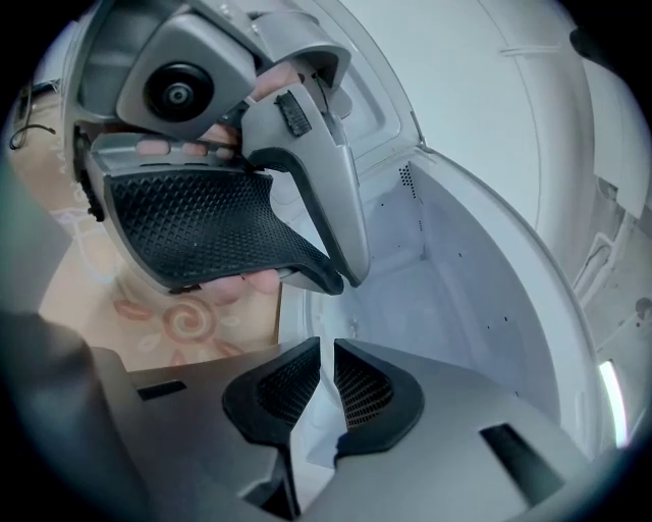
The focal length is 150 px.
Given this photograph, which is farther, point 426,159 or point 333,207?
point 426,159

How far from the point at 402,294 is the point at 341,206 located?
0.33m

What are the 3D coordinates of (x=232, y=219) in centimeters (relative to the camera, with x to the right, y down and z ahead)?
(-5.9, -2.7, 8.6)

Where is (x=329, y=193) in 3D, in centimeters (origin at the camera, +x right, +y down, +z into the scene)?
(0.1, -4.0, 8.2)

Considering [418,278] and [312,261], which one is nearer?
[312,261]

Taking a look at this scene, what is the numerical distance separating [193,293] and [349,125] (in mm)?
242

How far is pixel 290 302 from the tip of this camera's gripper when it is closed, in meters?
0.07

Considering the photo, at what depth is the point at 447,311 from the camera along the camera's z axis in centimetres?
26.2

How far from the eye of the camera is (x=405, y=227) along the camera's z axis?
271 mm

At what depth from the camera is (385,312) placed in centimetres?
34.4

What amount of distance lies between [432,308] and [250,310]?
0.34 meters

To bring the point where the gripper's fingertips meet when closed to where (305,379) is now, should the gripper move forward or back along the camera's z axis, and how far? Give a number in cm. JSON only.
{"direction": "back", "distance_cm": 3.6}

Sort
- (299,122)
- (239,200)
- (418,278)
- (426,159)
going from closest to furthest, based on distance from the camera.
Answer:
1. (299,122)
2. (239,200)
3. (426,159)
4. (418,278)

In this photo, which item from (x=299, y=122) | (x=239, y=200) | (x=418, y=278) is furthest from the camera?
(x=418, y=278)

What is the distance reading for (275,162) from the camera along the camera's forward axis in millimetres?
81

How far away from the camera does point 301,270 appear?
10.9cm

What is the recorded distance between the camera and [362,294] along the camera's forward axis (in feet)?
1.17

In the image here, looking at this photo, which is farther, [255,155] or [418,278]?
[418,278]

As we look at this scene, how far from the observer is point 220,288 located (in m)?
0.07

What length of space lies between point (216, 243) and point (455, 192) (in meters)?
0.19

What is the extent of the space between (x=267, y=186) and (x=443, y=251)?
0.931 ft

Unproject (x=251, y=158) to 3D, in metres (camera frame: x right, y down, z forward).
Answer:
(-0.048, -0.066, 0.081)

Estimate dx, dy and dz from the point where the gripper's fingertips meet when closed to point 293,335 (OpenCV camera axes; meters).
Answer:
(-0.026, 0.017, 0.033)

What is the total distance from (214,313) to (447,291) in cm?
38.2

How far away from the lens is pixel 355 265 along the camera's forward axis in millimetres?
101

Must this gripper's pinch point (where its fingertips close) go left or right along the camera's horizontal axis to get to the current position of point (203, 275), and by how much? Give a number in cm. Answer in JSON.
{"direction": "left", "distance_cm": 5.1}

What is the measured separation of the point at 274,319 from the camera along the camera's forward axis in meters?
0.17
